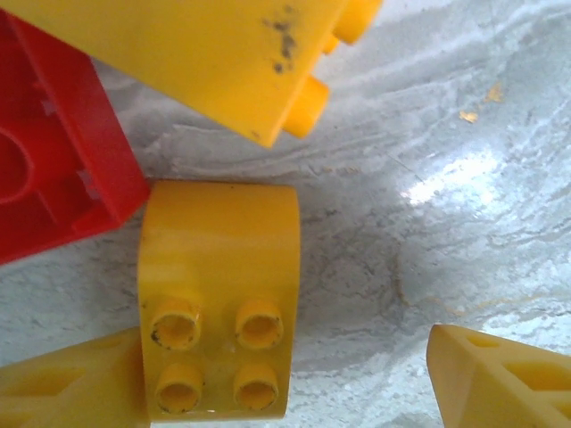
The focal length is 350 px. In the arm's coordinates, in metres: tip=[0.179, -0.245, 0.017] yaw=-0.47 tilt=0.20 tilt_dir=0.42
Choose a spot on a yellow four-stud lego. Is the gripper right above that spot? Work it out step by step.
Yellow four-stud lego: pixel (219, 304)
Where the gripper would land: (294, 346)
Error right in the picture ≈ -0.017 m
Error up in the picture ≈ 0.023 m
Picture right, in the arm's axes = (cos(yaw), sin(yaw)) = (cos(-0.47), sin(-0.47)) = (0.892, -0.453)
Picture up, in the arm's axes = (-sin(yaw), cos(yaw)) = (0.453, 0.892)
Move = error right × picture right + error up × picture up = -0.017 × (0.892, -0.453) + 0.023 × (0.453, 0.892) = (-0.005, 0.028) m
New position = tip + move = (0.179, -0.245) + (-0.005, 0.028) = (0.174, -0.217) m
Distance to move = √((-0.005)² + 0.028²) = 0.028 m
Lined up (within 0.02 m)? 0.028 ≥ 0.02, so no
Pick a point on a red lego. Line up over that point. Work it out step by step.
Red lego: pixel (53, 168)
Where the gripper would land: (294, 346)
Error right in the picture ≈ -0.043 m
Error up in the picture ≈ 0.051 m
Picture right, in the arm's axes = (cos(yaw), sin(yaw)) = (cos(-0.47), sin(-0.47)) = (0.892, -0.453)
Picture up, in the arm's axes = (-sin(yaw), cos(yaw)) = (0.453, 0.892)
Move = error right × picture right + error up × picture up = -0.043 × (0.892, -0.453) + 0.051 × (0.453, 0.892) = (-0.015, 0.065) m
New position = tip + move = (0.179, -0.245) + (-0.015, 0.065) = (0.164, -0.180) m
Distance to move = √((-0.015)² + 0.065²) = 0.067 m
Lined up before moving (within 0.02 m)? 0.067 ≥ 0.02, so no
